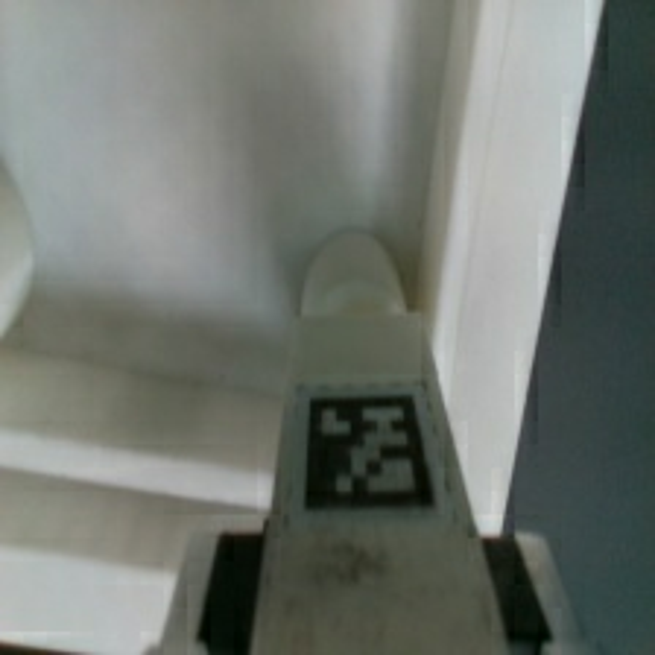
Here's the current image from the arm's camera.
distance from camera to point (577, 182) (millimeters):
141
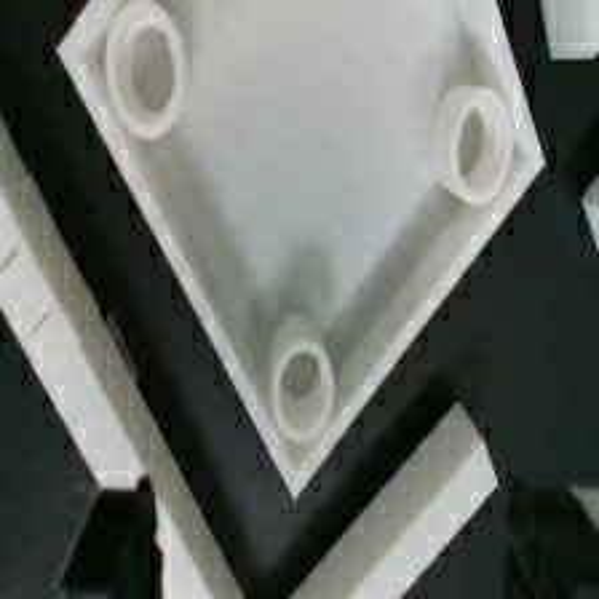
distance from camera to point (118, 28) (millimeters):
183
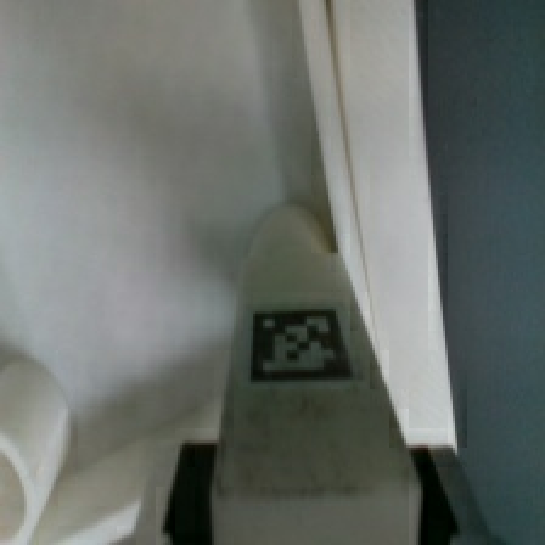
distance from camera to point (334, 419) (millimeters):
67
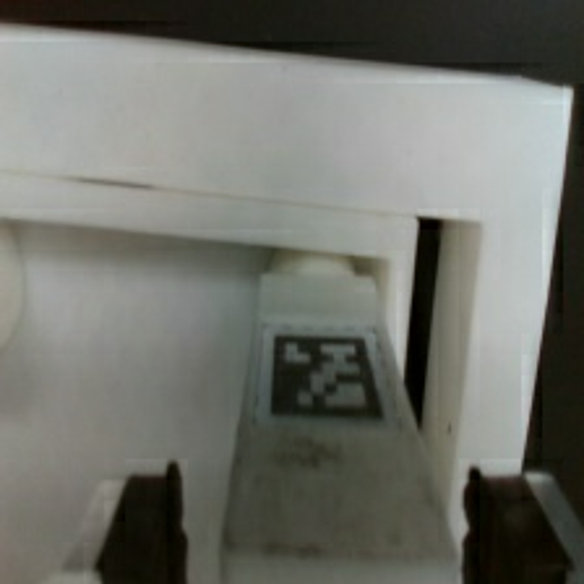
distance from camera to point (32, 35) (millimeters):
101
